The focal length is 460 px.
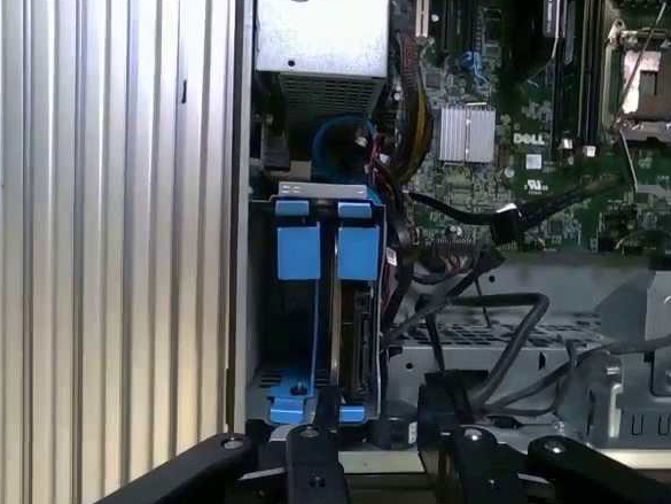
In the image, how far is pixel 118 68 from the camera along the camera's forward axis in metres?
0.37

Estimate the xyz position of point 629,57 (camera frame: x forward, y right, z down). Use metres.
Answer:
(0.367, 0.241, -0.159)

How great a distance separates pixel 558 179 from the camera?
370mm

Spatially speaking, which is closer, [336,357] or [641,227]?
[336,357]

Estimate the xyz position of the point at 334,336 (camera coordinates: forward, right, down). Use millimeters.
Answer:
(238, -1, 45)

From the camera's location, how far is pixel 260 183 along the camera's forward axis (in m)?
0.25

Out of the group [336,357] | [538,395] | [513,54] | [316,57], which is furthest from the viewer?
[513,54]

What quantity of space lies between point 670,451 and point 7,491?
0.48 meters

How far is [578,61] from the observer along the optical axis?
343mm

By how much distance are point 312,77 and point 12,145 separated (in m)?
0.29

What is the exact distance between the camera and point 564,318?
0.39 meters

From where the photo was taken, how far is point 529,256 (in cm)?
38.4

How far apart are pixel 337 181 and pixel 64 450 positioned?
321mm

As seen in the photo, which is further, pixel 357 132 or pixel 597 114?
pixel 597 114

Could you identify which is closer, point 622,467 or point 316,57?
point 622,467

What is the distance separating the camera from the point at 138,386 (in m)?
0.38

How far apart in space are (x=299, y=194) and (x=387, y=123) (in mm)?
155

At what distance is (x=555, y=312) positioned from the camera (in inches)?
15.20

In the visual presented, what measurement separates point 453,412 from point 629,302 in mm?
253

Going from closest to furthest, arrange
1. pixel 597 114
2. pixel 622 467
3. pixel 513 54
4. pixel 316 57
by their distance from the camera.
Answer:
pixel 622 467 → pixel 316 57 → pixel 513 54 → pixel 597 114

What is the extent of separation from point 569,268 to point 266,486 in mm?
360

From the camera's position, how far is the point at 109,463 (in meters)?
0.38

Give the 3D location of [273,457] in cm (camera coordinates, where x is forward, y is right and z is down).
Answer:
(11.1, -1.5, 5.1)
